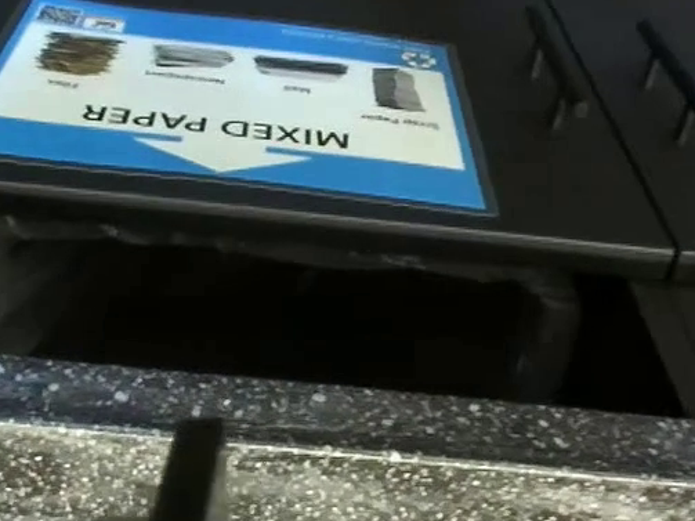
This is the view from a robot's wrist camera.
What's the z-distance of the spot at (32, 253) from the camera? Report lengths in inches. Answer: Approx. 23.1 in.
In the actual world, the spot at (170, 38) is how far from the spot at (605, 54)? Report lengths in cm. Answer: Approx. 30.5 cm.
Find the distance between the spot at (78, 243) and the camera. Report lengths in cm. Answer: Approx. 59.4 cm.
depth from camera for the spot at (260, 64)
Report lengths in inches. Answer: Approx. 25.2 in.
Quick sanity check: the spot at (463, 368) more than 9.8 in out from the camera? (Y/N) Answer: Y.
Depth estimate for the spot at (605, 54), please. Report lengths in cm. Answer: Approx. 73.1 cm.
